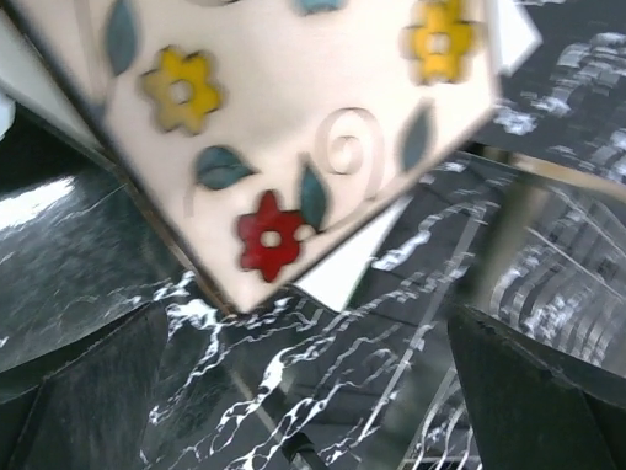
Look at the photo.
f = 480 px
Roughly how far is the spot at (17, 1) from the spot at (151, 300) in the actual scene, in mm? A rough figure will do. Approximately 152 mm.
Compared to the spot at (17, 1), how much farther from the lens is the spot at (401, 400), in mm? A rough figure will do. 174 mm, approximately.
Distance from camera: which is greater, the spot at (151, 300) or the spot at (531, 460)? The spot at (151, 300).
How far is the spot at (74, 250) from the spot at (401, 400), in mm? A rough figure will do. Just about 227 mm.
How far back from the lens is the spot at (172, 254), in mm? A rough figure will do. Approximately 255 mm.
